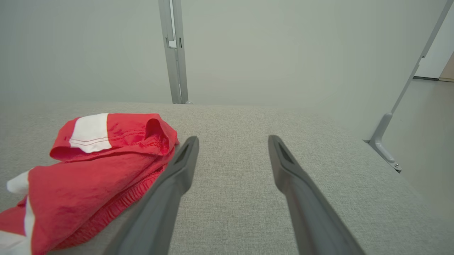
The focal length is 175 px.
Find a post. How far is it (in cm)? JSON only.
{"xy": [174, 50], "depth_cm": 68.1}
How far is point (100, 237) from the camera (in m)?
0.18
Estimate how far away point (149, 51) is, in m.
0.68
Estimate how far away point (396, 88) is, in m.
0.75
